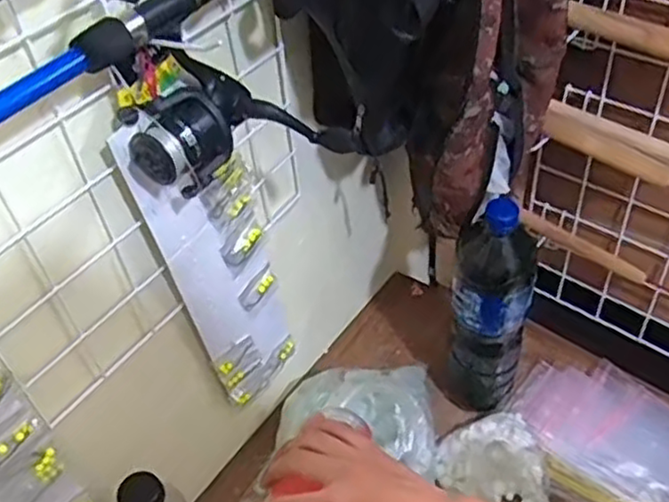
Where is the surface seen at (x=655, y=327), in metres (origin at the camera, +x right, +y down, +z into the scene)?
(0.405, 0.096, 0.876)

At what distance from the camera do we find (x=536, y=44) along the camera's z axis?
2.017ft

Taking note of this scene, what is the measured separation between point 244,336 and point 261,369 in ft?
0.208

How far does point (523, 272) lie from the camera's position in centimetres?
69.2

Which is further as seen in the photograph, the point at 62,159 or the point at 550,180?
the point at 550,180

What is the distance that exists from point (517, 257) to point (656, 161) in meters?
0.172

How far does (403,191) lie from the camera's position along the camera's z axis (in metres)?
0.921

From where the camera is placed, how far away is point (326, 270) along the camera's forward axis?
2.766 feet

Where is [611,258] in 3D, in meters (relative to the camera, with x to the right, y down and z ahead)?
(0.336, 0.009, 0.841)

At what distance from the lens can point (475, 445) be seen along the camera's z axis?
79.2 centimetres

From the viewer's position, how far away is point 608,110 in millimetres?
737

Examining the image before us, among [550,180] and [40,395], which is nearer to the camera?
[40,395]

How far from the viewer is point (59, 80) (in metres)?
0.414

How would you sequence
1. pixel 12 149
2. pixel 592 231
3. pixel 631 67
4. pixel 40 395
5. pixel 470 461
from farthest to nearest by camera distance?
pixel 592 231 → pixel 470 461 → pixel 631 67 → pixel 40 395 → pixel 12 149

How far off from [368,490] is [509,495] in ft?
1.089

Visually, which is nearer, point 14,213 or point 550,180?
point 14,213

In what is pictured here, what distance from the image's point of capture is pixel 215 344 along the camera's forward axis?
2.279 feet

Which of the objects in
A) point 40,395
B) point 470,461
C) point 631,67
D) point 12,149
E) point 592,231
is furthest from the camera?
point 592,231

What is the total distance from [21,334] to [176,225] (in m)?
0.142

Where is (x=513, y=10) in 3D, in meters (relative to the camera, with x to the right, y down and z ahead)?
(0.155, -0.208, 0.601)

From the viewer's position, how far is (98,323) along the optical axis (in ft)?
1.863

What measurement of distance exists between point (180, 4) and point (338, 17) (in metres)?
0.121

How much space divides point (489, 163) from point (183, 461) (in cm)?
46.3
